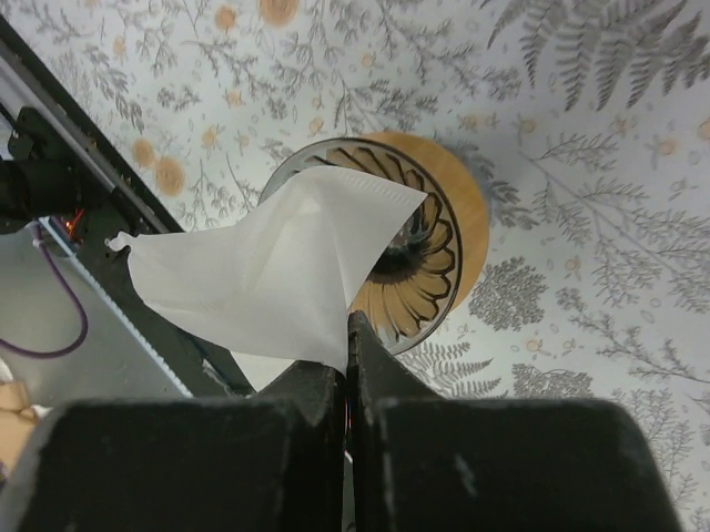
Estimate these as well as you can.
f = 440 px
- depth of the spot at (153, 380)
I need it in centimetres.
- I'd estimate 52.6cm.
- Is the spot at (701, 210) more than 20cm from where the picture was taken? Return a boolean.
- true
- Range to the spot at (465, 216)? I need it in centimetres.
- Estimated at 24.1cm.
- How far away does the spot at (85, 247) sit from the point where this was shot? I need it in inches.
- Roughly 20.2in.
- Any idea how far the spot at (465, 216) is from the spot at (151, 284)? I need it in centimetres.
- Best guess: 16.4cm.
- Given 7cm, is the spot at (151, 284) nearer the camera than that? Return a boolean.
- false
